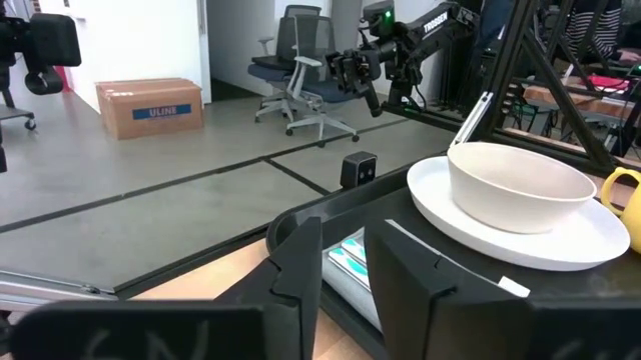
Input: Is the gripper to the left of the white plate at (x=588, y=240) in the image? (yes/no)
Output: Yes.
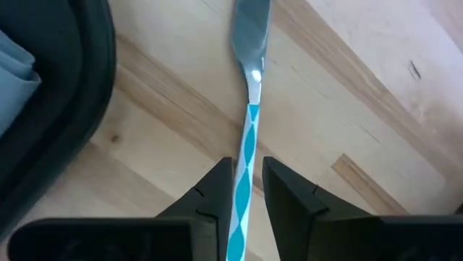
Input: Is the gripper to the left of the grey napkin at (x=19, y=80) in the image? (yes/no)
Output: No.
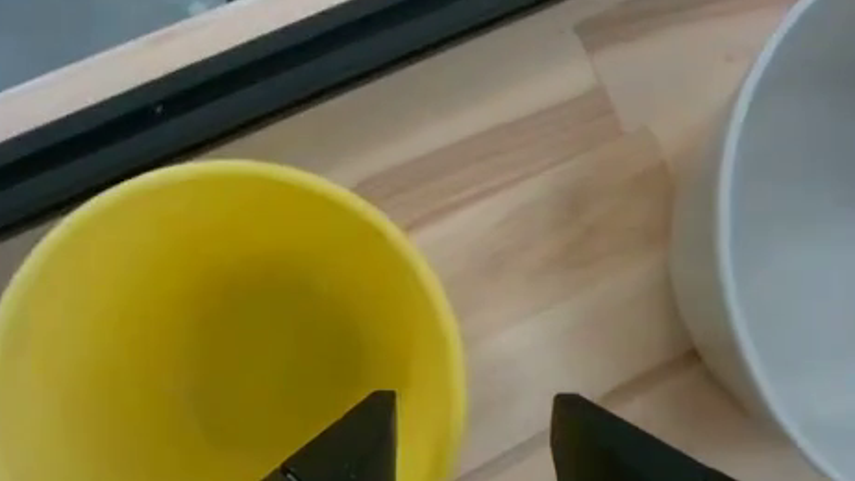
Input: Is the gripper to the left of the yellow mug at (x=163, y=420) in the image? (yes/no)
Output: No.
